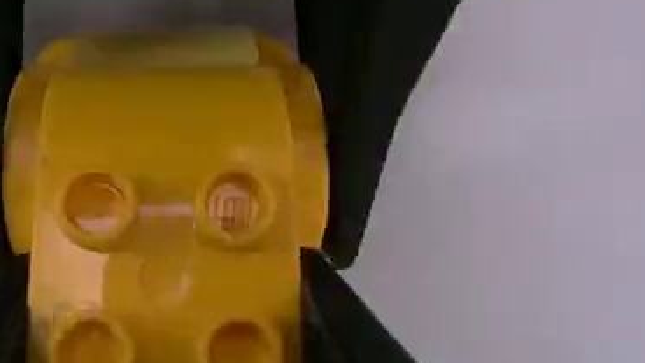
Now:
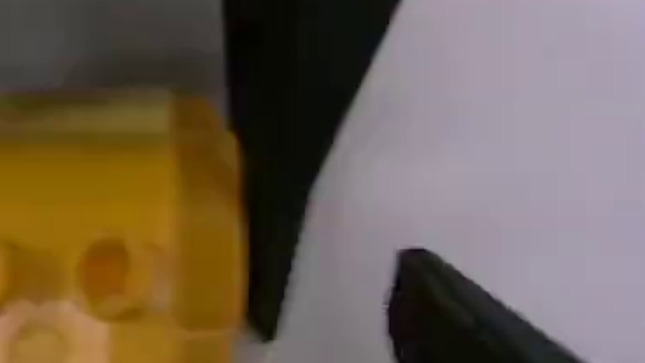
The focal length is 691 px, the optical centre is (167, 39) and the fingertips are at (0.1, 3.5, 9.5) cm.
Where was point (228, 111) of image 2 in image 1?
[297, 50]
